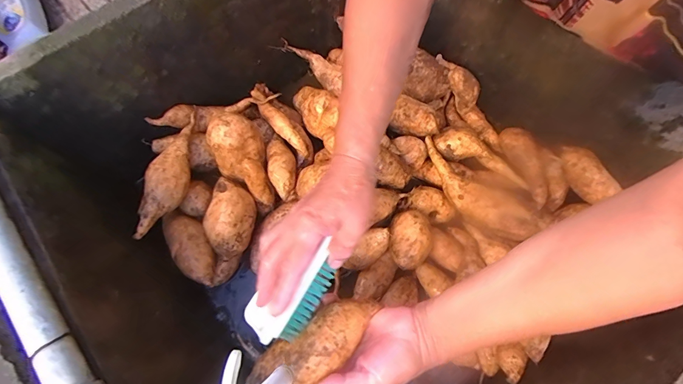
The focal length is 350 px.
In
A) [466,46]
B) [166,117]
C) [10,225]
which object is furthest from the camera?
[466,46]

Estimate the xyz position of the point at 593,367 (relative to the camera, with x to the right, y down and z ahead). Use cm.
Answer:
(22.5, 15.6, 31.1)

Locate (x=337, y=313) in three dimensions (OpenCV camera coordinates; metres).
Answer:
(-0.004, 0.115, 0.331)

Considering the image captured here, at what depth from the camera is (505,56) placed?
19.31 inches

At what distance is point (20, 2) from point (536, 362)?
78.5 centimetres

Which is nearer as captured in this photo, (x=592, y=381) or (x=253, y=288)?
(x=592, y=381)

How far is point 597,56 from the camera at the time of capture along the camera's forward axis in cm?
40.3

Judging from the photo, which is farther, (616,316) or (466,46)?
(466,46)

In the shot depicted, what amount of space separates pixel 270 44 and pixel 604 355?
551mm

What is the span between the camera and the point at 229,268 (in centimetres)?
46.8

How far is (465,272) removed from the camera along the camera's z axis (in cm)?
41.9

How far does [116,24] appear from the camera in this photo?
0.390m

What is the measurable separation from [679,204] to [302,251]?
261 mm

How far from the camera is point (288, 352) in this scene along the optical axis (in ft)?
1.064

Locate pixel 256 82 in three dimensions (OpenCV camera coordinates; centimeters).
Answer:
(-13.6, -17.3, 55.5)

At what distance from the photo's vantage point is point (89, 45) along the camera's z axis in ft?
1.266

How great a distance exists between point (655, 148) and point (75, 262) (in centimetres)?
61.4

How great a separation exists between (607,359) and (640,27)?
10.66 inches

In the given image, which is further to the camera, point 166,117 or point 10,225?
point 166,117

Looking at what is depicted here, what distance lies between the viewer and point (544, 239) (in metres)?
0.285

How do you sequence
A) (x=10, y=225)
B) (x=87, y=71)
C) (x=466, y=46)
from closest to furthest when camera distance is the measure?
(x=10, y=225) → (x=87, y=71) → (x=466, y=46)

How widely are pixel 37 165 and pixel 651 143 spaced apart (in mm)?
675

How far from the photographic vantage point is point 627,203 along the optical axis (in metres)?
0.251
